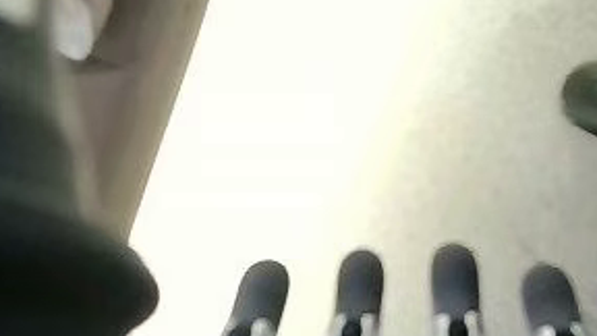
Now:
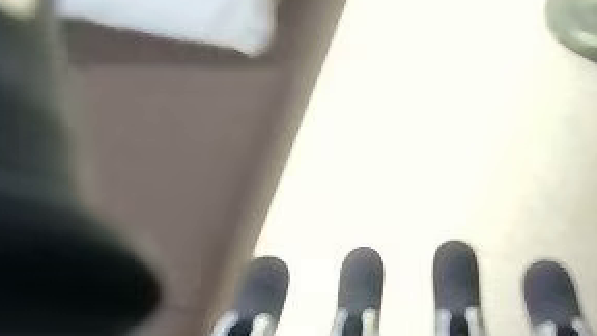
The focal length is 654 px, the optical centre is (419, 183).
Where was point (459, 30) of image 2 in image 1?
[325, 37]
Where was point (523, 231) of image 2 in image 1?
[392, 230]
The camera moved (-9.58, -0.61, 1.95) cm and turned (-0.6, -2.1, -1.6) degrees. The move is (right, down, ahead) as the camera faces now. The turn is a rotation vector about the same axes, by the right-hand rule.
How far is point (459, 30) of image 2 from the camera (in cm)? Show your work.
Same point in image 1: (325, 37)
Lens distortion: small
Without the rotation = (325, 37) rotated by (0.6, 2.1, 1.6) degrees = (353, 28)
Disparity in x = 353 − 459 = -106 px
Pixels from centre = 353 − 419 = -66 px
Depth = (focal length × move right − pixels from centre × move ahead) / disparity = (654 × (-9.58) − (-66) × 1.95) / (-106) = (-6265.32 − (-128.7)) / (-106) = -6136.62 / (-106) = 57.9 cm
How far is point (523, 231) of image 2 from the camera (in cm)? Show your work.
Same point in image 1: (392, 230)
Lens distortion: small
Without the rotation = (392, 230) rotated by (0.6, 2.1, 1.6) degrees = (415, 223)
Disparity in x = 415 − 523 = -108 px
Pixels from centre = 415 − 419 = -4 px
Depth = (focal length × move right − pixels from centre × move ahead) / disparity = (654 × (-9.58) − (-4) × 1.95) / (-108) = (-6265.32 − (-7.8)) / (-108) = -6257.52 / (-108) = 57.9 cm
